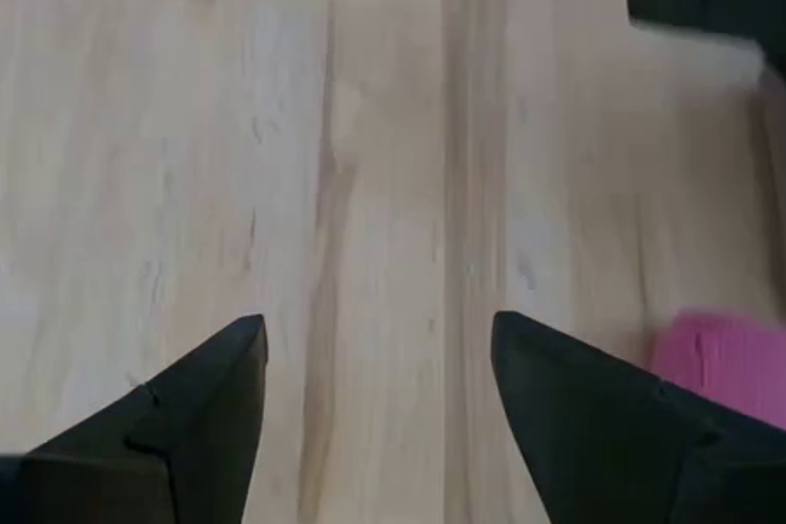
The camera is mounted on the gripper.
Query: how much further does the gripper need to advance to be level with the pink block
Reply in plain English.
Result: The axial distance from the jaws to the pink block is 39 mm.
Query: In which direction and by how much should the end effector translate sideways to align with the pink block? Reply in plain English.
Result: The off-center distance of the pink block from the gripper centerline is 104 mm to the right.
